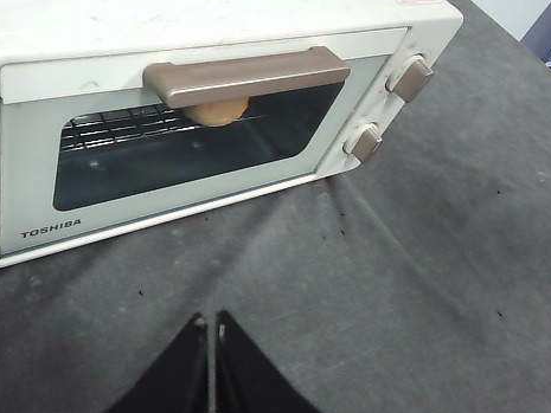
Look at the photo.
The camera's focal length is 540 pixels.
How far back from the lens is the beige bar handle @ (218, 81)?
about 292 millimeters
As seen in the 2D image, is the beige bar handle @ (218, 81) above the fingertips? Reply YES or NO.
YES
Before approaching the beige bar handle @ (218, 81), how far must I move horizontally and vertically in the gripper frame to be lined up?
right by 3 millimeters, then up by 30 millimeters
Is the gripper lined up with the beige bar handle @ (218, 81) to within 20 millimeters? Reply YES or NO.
NO
